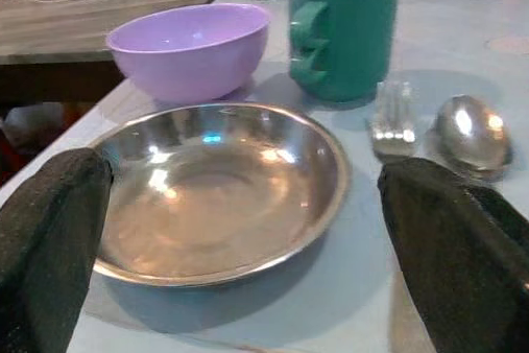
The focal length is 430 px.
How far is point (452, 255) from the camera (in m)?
0.072
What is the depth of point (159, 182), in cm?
27.3
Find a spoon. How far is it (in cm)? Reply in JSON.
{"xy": [472, 139], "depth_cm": 24.7}
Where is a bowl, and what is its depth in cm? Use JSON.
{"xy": [189, 54], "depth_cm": 30.0}
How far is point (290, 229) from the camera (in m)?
0.219
